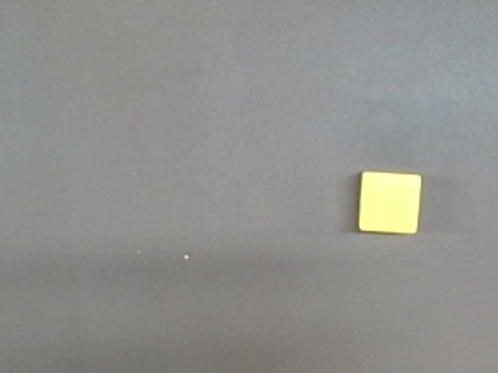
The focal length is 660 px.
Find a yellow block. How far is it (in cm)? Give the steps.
Location: (391, 194)
Edge pixels: (360, 201), (419, 204)
Span in the image = sqrt((419 - 360)^2 + (204 - 201)^2) = 59 px
True span: about 5.1 cm
Distance from the camera = focal length * true span / span in the image = 660 * 5.1 / 59 = 57.1 cm
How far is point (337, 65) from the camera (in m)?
0.581
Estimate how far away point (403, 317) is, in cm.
62.2
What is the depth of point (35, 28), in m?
0.580
